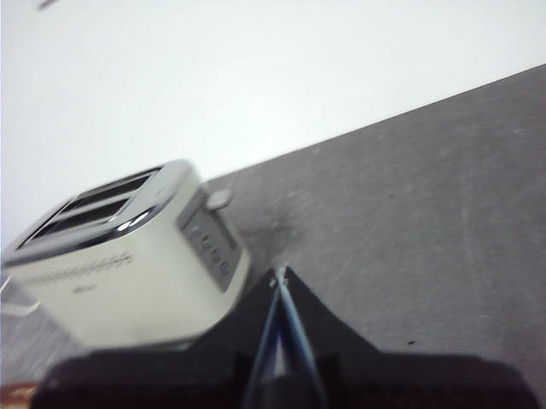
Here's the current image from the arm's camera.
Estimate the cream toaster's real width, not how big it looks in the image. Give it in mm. Roughly 244 mm
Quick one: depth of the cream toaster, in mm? Roughly 382 mm
